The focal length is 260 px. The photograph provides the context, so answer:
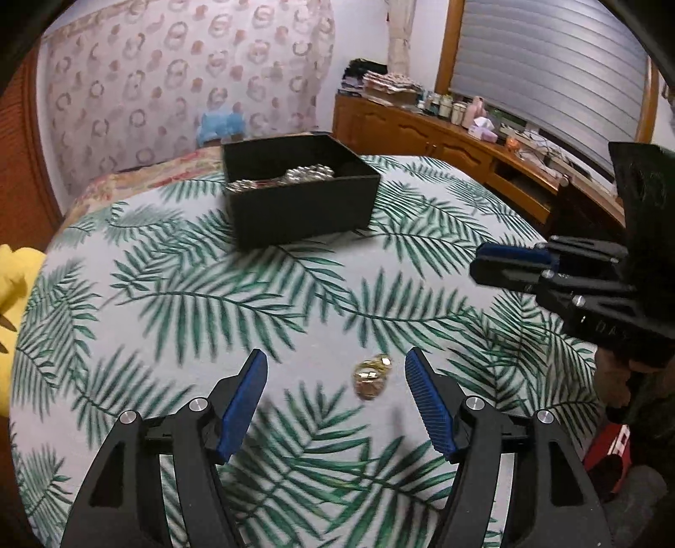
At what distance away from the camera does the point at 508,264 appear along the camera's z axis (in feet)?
0.421

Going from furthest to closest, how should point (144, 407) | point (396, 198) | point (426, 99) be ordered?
point (426, 99), point (396, 198), point (144, 407)

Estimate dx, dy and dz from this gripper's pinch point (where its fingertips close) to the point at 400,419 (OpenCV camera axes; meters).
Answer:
(0.036, 0.041, 0.001)

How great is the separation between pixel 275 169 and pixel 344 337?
21.5cm

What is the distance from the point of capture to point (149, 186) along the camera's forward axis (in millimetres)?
861

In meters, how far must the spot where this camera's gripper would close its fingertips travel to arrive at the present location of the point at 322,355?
0.026

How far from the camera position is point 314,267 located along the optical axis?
0.665 feet

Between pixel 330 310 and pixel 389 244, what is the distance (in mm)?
94

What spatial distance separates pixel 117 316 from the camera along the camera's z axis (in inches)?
5.71

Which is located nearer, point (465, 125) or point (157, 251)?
point (157, 251)

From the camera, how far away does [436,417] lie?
77 millimetres

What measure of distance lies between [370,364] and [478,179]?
1316 mm

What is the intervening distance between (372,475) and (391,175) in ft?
1.168

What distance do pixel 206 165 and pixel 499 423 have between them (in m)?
1.295

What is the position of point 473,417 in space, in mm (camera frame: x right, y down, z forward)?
(43, 42, 67)

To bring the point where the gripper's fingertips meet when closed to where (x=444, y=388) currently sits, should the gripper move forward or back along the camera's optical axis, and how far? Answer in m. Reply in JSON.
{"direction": "back", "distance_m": 0.045}

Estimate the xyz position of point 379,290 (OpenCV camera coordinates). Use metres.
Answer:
(0.031, 0.003, 0.195)

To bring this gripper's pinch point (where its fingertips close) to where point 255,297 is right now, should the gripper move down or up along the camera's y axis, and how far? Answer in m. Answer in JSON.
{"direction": "up", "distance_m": 0.027}

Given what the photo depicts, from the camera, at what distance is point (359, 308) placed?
18.2cm

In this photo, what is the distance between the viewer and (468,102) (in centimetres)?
135.2

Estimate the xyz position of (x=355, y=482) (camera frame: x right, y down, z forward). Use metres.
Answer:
(0.009, 0.100, 0.106)

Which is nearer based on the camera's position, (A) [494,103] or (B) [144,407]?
(B) [144,407]

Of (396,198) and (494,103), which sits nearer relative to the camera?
(396,198)

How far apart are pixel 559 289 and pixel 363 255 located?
0.155 metres

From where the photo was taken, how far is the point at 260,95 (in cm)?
153.8

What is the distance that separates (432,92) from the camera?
1.427 metres

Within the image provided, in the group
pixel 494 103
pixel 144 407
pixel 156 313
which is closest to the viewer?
pixel 144 407
